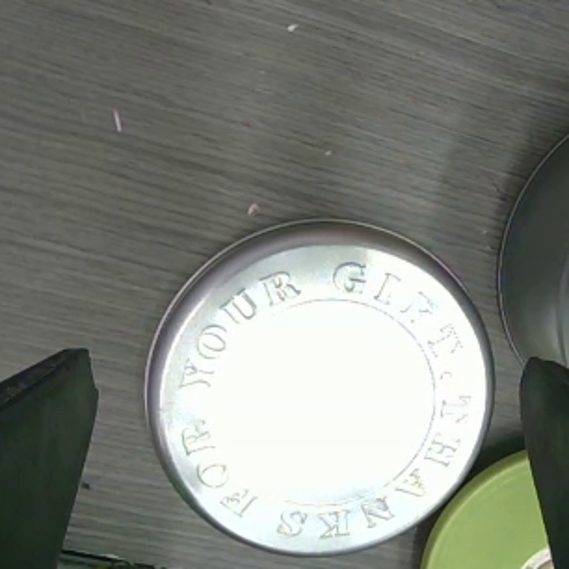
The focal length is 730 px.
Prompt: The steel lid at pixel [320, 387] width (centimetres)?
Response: 13.1 centimetres or so.

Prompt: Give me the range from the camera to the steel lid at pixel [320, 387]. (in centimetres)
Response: Roughly 27.0 centimetres from the viewpoint.

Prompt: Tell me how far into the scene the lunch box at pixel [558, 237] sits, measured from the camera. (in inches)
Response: The depth is 9.5 inches.

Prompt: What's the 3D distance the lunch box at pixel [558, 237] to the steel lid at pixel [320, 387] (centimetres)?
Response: Best guess: 10.0 centimetres.

